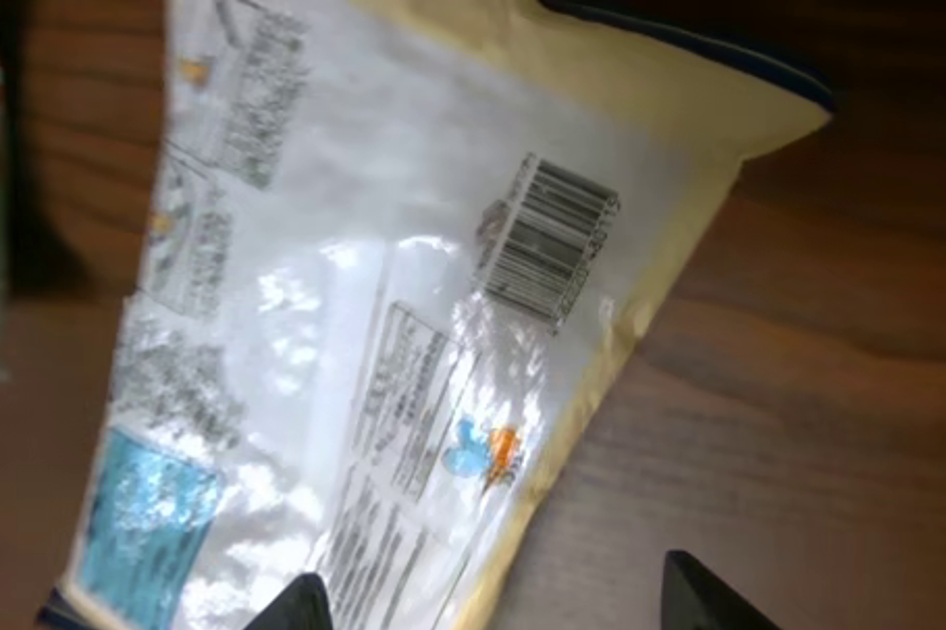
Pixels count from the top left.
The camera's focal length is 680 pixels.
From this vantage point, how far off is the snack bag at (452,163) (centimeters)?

15.9 cm

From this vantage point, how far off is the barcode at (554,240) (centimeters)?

15.7 cm

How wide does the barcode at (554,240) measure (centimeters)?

2.0 cm

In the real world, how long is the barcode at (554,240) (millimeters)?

33 mm

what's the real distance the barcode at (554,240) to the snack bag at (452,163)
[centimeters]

3.0 cm

